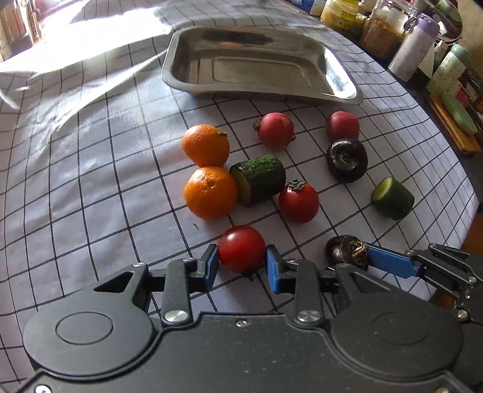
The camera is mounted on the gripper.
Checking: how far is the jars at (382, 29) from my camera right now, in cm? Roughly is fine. 34 cm
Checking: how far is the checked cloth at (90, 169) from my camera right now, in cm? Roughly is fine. 18 cm
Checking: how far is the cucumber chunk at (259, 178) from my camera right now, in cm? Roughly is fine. 16 cm
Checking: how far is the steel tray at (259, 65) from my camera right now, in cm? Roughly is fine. 29 cm
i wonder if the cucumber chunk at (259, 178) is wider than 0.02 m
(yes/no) yes
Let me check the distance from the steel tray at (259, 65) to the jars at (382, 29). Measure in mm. 361 mm
